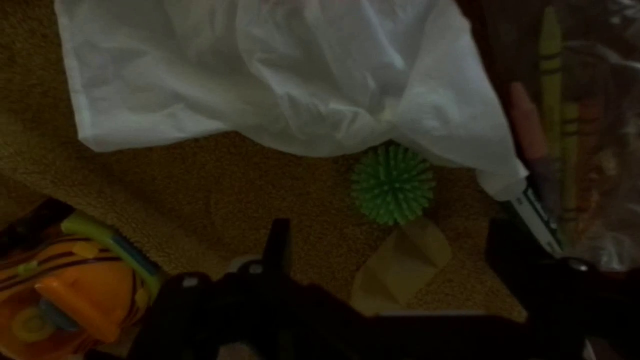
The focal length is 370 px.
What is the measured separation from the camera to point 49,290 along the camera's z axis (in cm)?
17.6

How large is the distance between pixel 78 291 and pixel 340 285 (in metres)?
0.133

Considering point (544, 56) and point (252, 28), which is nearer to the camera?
point (252, 28)

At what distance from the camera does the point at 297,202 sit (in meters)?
0.203

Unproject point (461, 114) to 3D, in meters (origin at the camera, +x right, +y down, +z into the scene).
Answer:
(0.047, -0.023, 0.123)

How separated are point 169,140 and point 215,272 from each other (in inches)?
4.12

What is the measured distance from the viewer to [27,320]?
0.626 feet

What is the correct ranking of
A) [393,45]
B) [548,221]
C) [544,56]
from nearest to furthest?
[393,45] → [544,56] → [548,221]

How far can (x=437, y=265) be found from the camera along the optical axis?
0.180 m

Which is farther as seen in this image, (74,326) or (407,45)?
(74,326)

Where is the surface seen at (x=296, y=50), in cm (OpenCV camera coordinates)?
(-0.8, -4.2, 11.6)

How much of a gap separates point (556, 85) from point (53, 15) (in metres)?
0.221

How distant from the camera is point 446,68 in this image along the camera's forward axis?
120 mm

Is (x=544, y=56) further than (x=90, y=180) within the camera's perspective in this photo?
No

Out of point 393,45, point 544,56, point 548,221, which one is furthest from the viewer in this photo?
point 548,221

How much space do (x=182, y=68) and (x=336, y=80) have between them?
54 mm

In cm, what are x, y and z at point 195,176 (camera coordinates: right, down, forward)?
(-6.9, -0.3, 19.8)

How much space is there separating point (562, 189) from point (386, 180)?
0.292ft

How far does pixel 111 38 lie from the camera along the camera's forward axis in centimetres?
12.5

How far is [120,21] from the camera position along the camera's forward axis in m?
0.126

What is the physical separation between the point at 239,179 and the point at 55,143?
9.2 cm

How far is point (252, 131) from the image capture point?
0.442ft

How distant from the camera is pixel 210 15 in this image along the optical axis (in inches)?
4.74
